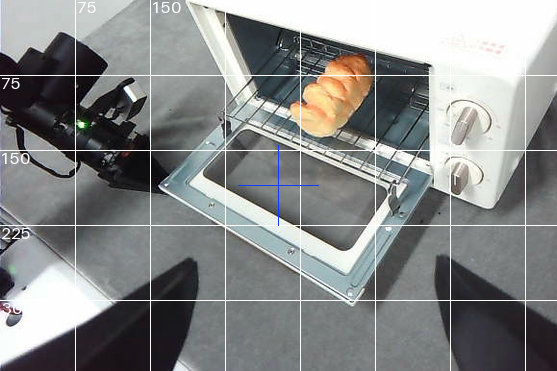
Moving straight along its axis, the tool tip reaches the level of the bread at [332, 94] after 13.5 inches.
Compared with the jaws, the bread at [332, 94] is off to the right.
